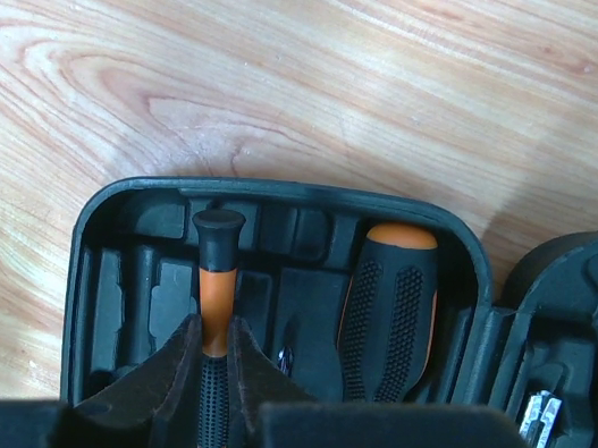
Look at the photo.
Input: Distance between end-effector fingertips and the screwdriver @ (388, 314)? Roughly is fine.
Output: 57 mm
Input: Does the case @ (499, 352) lie left or right of the jaws?
Output: right
